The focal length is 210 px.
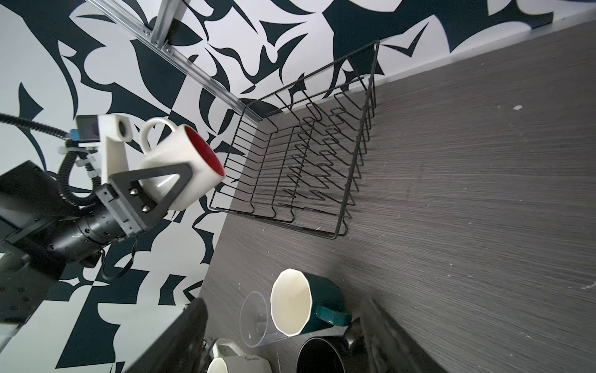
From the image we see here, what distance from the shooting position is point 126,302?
0.630 meters

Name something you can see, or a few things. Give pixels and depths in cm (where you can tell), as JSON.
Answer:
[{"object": "rack", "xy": [341, 222]}, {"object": "mug", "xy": [184, 158], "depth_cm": 25.5}]

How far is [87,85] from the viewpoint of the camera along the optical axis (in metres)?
0.551

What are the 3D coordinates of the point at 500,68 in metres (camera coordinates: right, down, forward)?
(0.332, -0.172, 0.324)

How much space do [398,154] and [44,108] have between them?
81.7 centimetres

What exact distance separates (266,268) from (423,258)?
353 millimetres

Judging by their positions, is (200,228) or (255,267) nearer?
(255,267)

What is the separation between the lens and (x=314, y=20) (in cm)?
45.0

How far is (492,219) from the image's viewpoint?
26.9cm

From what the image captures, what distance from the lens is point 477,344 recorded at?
241 mm

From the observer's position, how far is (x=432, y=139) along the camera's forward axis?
1.168ft

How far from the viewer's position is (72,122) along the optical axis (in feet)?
1.760

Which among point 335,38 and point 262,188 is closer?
point 335,38

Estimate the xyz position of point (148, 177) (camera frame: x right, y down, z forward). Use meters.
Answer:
(-0.161, -0.011, 0.243)

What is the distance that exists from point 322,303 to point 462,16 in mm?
490

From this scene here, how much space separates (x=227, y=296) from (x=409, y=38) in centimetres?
72.9

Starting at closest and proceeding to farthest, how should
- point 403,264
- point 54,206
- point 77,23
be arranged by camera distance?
point 54,206
point 403,264
point 77,23

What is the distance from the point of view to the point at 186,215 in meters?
0.722
